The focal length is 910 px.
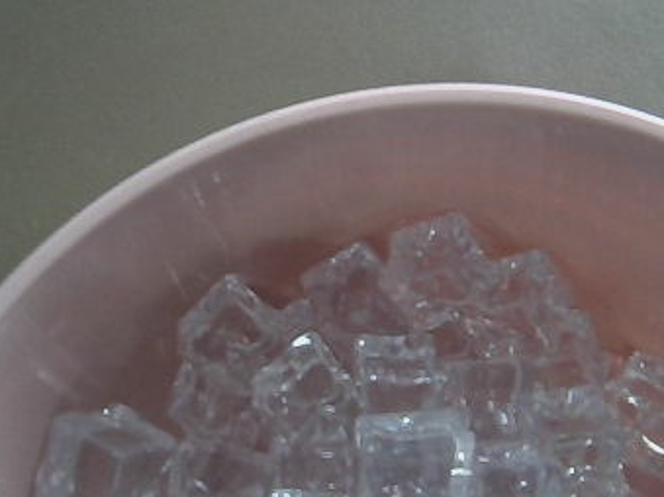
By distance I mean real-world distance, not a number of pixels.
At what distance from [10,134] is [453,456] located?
146 millimetres

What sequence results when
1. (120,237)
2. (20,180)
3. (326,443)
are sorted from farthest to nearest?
1. (20,180)
2. (326,443)
3. (120,237)

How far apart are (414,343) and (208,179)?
0.075m

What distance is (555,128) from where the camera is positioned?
0.158 m

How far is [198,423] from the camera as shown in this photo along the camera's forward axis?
8.07 inches

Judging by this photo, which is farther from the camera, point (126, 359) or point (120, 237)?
point (126, 359)

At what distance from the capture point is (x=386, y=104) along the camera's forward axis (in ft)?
0.496

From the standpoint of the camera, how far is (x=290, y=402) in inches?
8.05

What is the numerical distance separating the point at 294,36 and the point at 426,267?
84mm

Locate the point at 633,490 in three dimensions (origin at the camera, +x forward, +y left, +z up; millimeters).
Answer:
(206, -67, -54)

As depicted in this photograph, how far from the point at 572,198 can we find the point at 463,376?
49 millimetres

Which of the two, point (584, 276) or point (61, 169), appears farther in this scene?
point (61, 169)

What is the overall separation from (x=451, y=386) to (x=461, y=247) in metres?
0.031

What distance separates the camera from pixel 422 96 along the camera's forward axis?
5.95 inches

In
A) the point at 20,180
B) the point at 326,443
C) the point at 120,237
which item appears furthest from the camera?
the point at 20,180

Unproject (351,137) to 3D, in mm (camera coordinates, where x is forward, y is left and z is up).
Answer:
(160, -3, 20)

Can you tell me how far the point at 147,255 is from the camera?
171mm

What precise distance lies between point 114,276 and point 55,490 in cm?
5.8

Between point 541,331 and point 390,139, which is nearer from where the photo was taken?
point 390,139

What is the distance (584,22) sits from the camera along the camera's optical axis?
0.849 ft

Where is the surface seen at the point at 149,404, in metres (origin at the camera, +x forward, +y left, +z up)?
(0.208, 0.042, -0.036)

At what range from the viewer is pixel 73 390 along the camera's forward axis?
192 mm

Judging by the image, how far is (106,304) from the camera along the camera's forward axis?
0.575 ft
